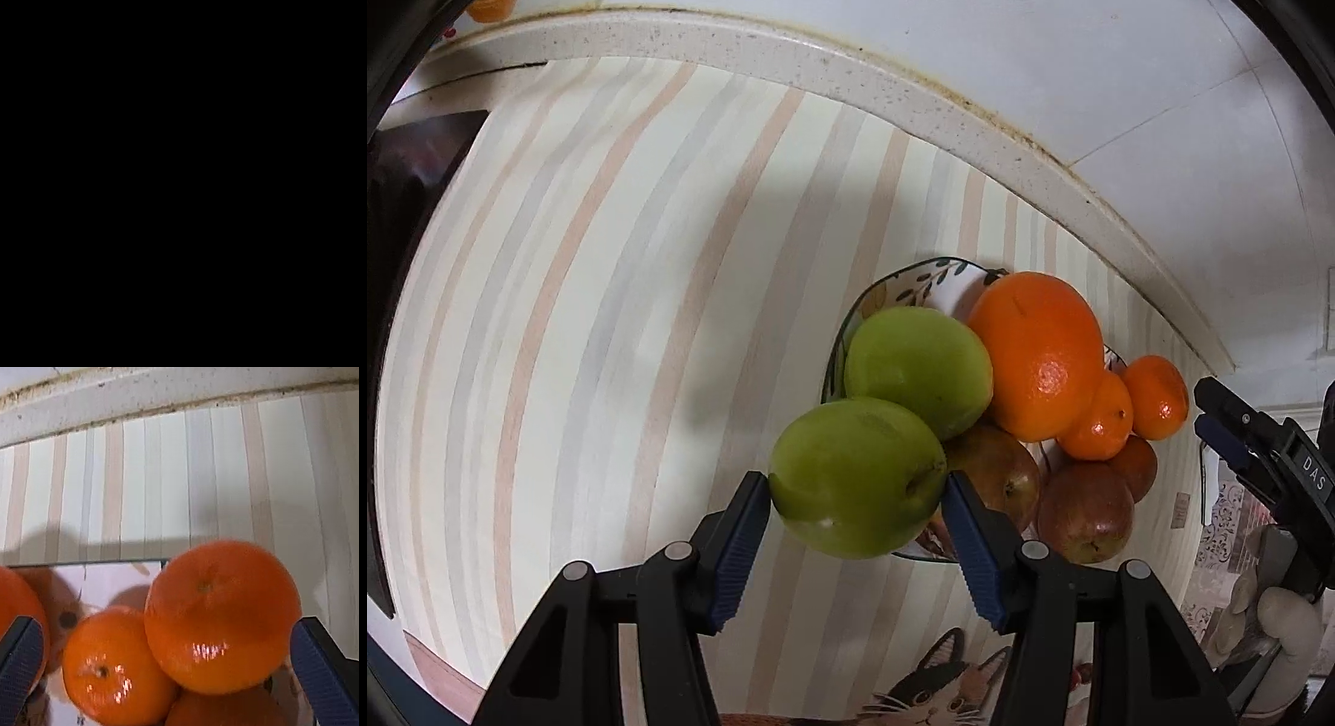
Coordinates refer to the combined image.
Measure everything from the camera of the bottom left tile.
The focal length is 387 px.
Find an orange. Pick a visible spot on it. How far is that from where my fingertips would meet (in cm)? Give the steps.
Where the fingertips would meet: at (167, 626), depth ≈ 12.9 cm
Orange: at (222, 613), depth ≈ 13.4 cm
Ahead = object depth − fingertip depth = 13.4 − 12.9 = 0.5 cm
Right of the fingertips ≈ 2.0 cm
Down from the fingertips ≈ -0.3 cm
Distance = √(ahead² + right² + down²) = √(0.5² + 2.0² + (-0.3)²) = 2.1 cm
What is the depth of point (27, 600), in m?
0.19
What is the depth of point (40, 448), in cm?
28.6
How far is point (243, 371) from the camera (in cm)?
22.5
